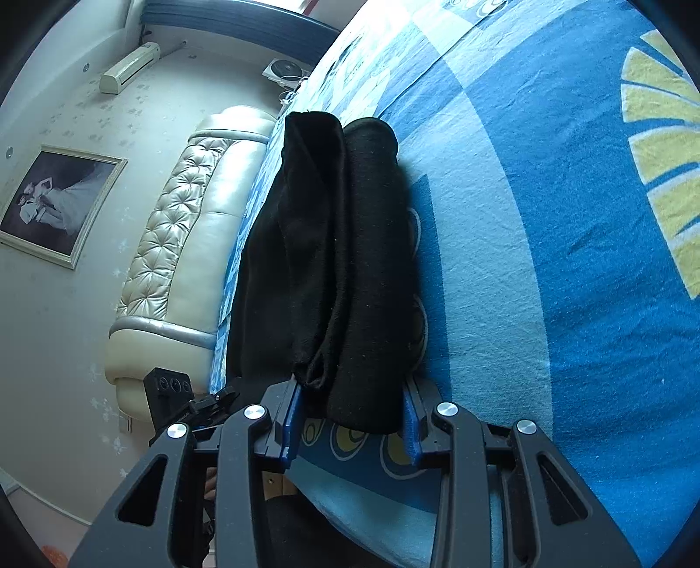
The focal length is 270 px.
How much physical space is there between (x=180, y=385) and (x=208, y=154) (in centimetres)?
153.1

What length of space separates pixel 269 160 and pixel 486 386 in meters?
1.26

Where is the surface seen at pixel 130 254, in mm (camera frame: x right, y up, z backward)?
(-1323, 222, -1158)

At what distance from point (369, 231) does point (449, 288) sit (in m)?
0.04

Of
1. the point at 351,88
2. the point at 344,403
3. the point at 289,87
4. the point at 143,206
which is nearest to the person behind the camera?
the point at 344,403

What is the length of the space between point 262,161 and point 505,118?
159.1cm

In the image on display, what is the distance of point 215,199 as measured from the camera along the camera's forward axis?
1.21 metres

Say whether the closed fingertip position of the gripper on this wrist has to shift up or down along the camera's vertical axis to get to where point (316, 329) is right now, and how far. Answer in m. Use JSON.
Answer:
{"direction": "up", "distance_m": 0.022}

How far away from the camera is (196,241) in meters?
1.12

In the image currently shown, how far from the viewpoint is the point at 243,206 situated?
1250mm

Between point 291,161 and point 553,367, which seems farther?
point 291,161

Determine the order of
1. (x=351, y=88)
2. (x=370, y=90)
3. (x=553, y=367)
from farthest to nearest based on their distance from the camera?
(x=351, y=88)
(x=370, y=90)
(x=553, y=367)

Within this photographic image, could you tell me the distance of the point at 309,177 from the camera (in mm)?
122

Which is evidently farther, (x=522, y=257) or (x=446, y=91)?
(x=446, y=91)

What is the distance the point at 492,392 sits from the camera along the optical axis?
0.07m

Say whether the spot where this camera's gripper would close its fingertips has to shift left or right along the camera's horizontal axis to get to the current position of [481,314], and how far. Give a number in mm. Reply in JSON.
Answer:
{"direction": "right", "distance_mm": 42}

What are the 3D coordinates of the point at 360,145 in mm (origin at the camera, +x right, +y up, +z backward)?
(3, 73, -119)

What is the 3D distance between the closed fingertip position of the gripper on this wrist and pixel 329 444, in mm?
60

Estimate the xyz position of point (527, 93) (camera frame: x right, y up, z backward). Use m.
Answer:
(0.075, 0.086, -0.072)

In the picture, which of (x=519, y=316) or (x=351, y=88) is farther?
(x=351, y=88)

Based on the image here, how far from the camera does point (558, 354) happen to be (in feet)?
0.19

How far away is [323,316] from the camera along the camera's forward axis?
0.340ft

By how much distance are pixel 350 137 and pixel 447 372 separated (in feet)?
0.39

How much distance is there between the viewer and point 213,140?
132.0 centimetres

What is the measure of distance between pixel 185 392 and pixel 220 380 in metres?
0.44

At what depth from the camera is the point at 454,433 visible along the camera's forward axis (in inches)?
2.45

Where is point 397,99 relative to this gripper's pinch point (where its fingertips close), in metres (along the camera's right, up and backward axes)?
(0.034, 0.192, -0.043)
